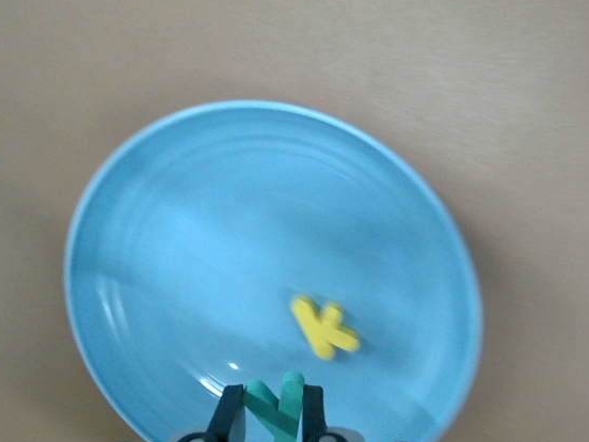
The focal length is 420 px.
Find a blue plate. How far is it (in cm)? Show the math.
Position in the image: (189, 261)
Edges: (65, 270), (476, 281)
Apparent size = √((476 - 65)² + (281 - 270)²) = 411 px
Actual size ≈ 18.8 cm
Depth = focal length · actual size / apparent size = 420 · 18.8 / 411 = 19.2 cm
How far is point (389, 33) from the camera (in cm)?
17.2
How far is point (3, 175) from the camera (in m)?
0.22
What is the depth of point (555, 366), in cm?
19.9
